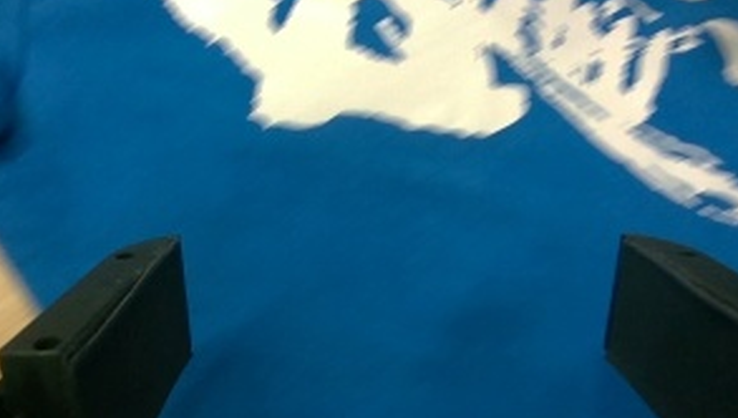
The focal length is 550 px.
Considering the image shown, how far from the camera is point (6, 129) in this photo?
0.483 feet

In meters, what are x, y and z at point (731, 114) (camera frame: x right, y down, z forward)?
(0.106, -0.028, 0.163)

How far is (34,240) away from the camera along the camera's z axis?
0.129 metres

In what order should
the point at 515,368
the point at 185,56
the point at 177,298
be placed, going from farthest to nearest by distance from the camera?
1. the point at 185,56
2. the point at 515,368
3. the point at 177,298

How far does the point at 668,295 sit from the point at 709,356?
0.010m

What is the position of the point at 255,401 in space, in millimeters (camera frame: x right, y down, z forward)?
(-24, 40, 112)

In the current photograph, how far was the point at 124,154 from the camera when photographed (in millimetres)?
144

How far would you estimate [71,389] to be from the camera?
0.195 feet

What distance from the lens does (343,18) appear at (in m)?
0.178

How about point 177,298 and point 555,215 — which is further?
point 555,215

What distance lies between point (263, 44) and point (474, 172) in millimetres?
77

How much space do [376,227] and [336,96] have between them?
0.045 meters

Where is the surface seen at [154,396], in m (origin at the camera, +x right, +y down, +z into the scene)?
(-0.032, 0.028, 0.080)

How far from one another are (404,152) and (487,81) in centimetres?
3.7

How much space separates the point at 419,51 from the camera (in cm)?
17.1

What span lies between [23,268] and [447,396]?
0.101m

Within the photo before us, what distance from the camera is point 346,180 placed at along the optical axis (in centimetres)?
14.3

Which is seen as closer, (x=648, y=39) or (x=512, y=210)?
(x=512, y=210)

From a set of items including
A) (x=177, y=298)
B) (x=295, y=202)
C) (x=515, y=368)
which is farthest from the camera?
(x=295, y=202)

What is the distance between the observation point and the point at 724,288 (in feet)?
0.239

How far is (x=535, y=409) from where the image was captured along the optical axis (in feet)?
0.372

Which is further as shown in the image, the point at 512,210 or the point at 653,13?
the point at 653,13

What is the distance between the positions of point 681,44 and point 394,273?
125 mm
